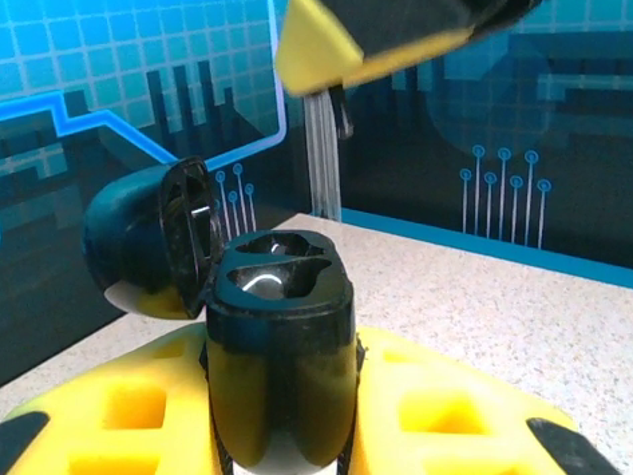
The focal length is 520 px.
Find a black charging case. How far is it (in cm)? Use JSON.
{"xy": [276, 352], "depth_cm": 6.3}
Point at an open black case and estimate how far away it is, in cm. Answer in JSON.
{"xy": [276, 291], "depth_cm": 7.1}
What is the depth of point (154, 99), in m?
0.674
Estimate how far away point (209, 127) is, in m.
0.751
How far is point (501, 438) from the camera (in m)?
0.061
